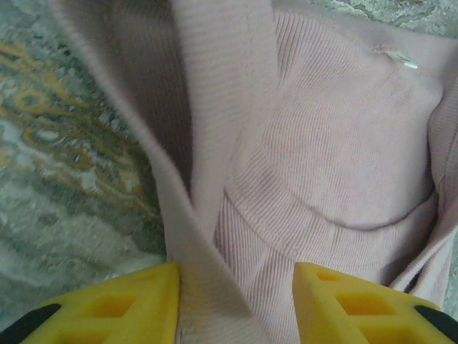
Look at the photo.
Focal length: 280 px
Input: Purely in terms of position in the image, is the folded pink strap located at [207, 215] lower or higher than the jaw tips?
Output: higher
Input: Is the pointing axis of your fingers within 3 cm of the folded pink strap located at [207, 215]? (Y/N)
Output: Y
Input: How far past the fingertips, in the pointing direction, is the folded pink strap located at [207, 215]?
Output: 15 mm
